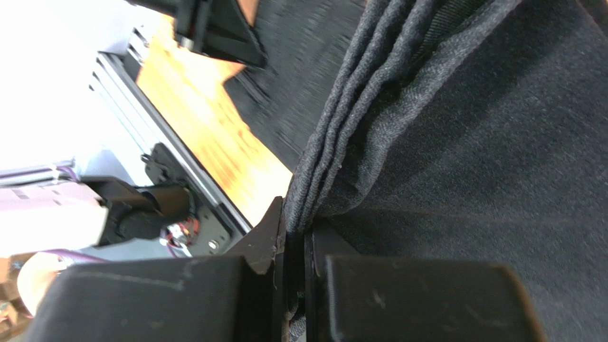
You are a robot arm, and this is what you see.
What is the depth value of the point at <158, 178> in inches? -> 19.8 in
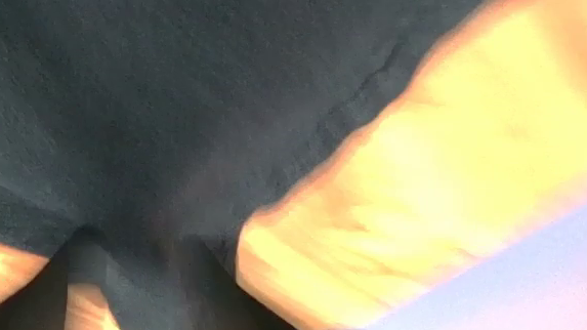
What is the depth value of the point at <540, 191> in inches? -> 10.8 in
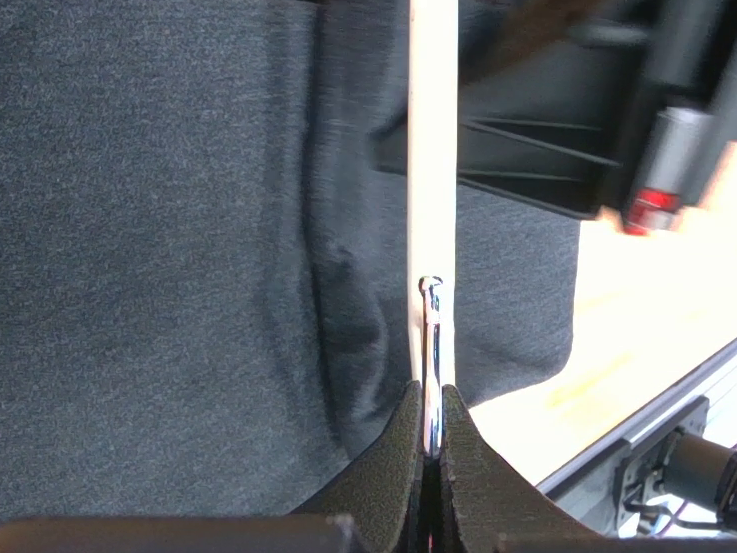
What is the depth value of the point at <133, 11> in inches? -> 6.4 in
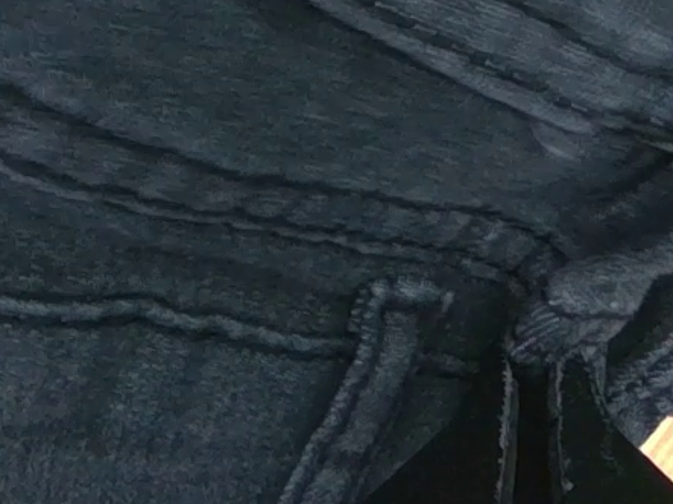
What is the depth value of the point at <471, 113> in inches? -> 5.4 in
